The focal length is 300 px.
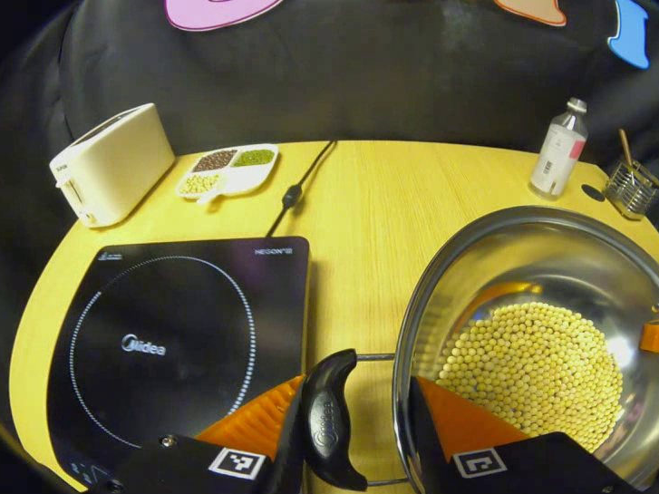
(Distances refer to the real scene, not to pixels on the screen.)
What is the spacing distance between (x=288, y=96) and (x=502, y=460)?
56.7 centimetres

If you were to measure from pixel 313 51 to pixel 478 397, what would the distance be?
54.9cm

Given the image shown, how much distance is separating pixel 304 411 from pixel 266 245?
17.5 centimetres

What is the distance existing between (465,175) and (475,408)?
399 mm

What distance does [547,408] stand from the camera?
0.424 feet

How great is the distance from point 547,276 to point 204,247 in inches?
11.84

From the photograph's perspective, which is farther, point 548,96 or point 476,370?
point 548,96

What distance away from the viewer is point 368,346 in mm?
223

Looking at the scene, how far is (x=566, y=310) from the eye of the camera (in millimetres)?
177

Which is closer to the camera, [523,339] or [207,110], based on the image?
[523,339]

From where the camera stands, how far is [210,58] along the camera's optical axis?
15.11 inches

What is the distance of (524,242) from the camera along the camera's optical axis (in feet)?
0.55

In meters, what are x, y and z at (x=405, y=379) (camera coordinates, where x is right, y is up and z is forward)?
(0.033, -0.067, 0.114)

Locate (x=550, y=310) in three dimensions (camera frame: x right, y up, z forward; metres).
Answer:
(0.180, -0.058, 0.182)

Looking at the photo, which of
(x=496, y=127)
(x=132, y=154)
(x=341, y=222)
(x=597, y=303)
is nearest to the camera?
(x=597, y=303)

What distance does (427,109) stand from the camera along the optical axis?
17.50 inches

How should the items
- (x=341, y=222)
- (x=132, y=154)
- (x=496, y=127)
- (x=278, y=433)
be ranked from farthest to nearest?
1. (x=496, y=127)
2. (x=132, y=154)
3. (x=341, y=222)
4. (x=278, y=433)

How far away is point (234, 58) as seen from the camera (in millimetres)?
387

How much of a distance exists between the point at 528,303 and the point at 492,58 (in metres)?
0.45

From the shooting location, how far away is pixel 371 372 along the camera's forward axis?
0.674 feet

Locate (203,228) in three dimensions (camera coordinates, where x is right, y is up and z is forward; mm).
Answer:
(-167, 28, 357)

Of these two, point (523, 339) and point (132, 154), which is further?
point (132, 154)

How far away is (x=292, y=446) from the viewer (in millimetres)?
78
